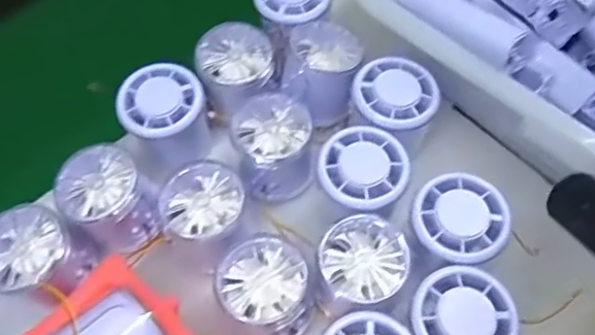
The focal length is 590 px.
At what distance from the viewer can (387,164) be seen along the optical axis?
371 millimetres

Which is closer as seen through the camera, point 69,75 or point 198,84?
point 198,84

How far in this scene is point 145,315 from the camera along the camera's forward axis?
12.77 inches

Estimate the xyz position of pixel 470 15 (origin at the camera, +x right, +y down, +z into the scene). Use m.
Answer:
(0.111, -0.098, 0.383)

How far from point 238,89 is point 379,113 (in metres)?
0.101

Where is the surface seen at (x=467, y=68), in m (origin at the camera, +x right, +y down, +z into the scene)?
(0.107, -0.062, 0.375)

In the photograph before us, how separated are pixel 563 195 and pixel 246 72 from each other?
216 mm

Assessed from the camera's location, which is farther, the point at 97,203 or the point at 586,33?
the point at 586,33

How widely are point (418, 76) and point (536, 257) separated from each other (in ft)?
0.458

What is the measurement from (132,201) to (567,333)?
28.3 centimetres

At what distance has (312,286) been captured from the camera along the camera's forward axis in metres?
0.341

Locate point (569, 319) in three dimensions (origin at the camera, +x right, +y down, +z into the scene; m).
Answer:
(0.168, 0.094, 0.374)

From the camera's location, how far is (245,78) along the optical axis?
0.408 metres

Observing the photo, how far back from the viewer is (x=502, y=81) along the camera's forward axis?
1.200ft

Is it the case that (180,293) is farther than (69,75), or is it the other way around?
(69,75)

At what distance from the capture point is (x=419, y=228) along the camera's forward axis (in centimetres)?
35.4

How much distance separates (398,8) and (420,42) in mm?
29

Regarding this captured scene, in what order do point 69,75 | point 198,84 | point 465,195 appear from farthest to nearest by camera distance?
1. point 69,75
2. point 198,84
3. point 465,195

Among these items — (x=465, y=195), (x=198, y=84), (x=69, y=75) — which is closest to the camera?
(x=465, y=195)

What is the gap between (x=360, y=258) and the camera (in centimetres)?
35.2

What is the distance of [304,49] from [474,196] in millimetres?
154

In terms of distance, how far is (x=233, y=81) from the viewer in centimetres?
40.8

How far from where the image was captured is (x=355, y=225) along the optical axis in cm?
35.4
